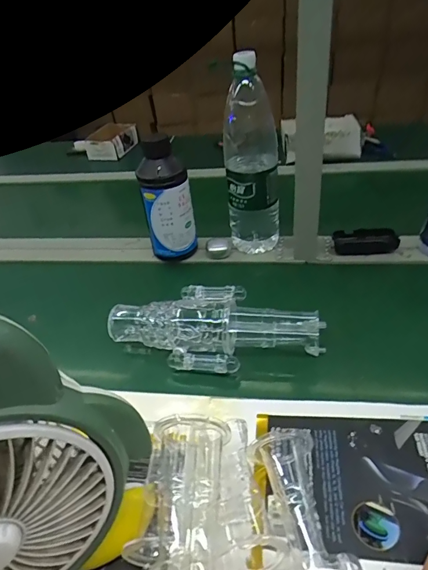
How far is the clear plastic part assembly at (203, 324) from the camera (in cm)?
58.3
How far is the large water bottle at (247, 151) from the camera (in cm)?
69.7
